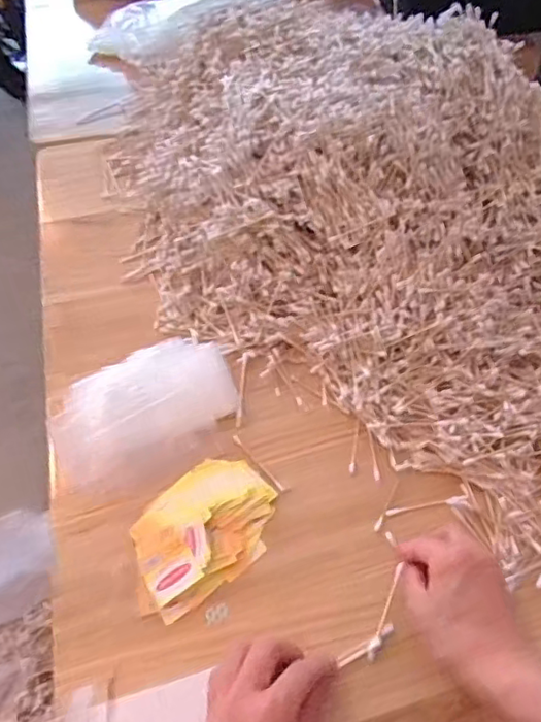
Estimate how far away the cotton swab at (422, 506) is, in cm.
51.2
